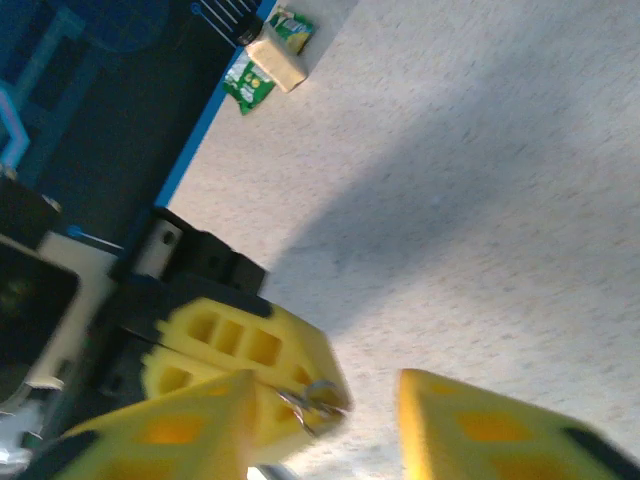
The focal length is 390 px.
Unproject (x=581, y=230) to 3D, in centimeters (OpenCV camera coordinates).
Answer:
(19.2, -1.0, 28.7)

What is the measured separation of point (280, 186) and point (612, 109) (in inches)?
13.70

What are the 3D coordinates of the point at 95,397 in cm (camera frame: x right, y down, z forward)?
(-7.7, 5.3, 13.3)

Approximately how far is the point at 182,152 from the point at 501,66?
21.69 inches

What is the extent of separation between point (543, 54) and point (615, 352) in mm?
266

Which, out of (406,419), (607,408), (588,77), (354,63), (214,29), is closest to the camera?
(406,419)

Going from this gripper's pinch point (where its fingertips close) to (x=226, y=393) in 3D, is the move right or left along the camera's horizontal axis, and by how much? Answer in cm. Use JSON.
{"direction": "left", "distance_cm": 2.0}

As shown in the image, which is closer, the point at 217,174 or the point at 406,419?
the point at 406,419

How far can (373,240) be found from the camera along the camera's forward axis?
0.39 m

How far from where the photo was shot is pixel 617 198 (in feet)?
0.92

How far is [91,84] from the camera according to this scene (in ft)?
1.96

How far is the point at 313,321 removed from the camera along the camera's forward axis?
0.40 metres

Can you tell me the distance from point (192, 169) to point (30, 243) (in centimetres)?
57.8

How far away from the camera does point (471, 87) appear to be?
0.39 metres

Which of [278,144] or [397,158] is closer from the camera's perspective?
[397,158]

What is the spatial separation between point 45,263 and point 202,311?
0.05m

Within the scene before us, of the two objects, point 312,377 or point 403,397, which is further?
point 312,377

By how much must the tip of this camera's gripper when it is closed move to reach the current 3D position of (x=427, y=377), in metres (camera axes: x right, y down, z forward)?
(0.022, -0.006, -0.008)

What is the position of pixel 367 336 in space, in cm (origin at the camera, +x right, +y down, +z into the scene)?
(4.2, 8.4, 35.8)

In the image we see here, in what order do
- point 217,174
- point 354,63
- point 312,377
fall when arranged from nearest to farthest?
point 312,377
point 354,63
point 217,174

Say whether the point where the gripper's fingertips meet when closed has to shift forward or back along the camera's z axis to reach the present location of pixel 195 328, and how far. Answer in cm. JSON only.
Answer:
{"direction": "forward", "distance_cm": 3.9}

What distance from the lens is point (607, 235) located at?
10.86 inches

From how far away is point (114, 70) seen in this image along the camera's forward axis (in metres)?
0.61

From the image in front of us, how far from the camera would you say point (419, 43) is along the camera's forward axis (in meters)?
0.45

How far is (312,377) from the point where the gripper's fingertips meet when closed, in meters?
0.03

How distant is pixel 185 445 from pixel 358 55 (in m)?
0.53

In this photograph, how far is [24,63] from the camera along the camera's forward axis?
1.758 ft
